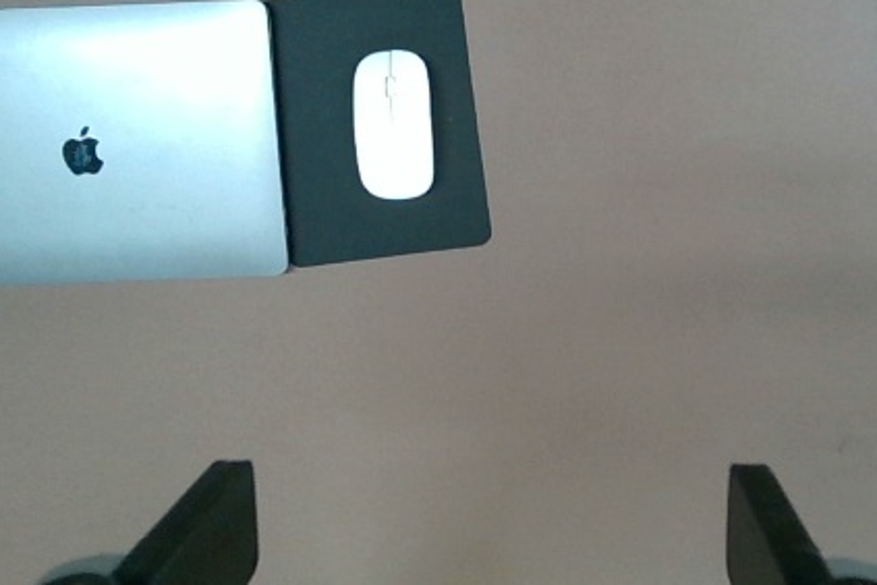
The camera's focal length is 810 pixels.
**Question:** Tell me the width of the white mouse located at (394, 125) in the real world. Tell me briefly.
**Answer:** It's about 5.9cm across.

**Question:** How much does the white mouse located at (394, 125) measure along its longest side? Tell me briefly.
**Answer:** I'd say 11.4cm.

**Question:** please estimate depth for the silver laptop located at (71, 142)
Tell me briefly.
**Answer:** Estimated at 61.0cm.

